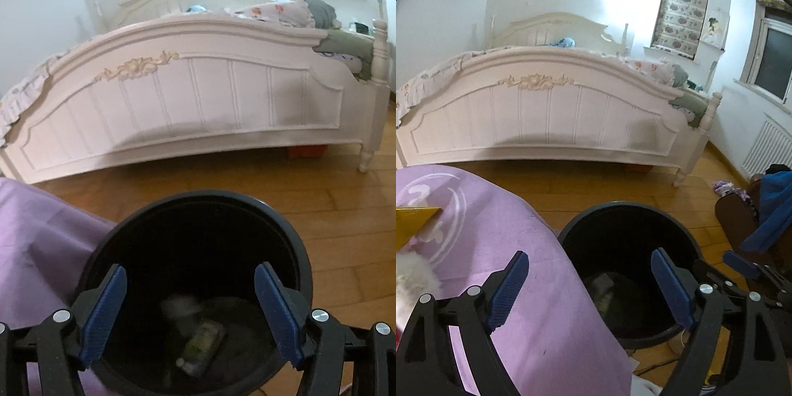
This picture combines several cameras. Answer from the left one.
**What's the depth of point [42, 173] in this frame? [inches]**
around 43.4 inches

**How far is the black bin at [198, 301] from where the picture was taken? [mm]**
around 449 millimetres

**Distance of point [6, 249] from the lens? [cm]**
around 16.4 centimetres

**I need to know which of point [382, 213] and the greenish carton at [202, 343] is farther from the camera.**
point [382, 213]

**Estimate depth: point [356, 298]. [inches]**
around 21.7 inches

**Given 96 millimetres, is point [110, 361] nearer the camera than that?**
no

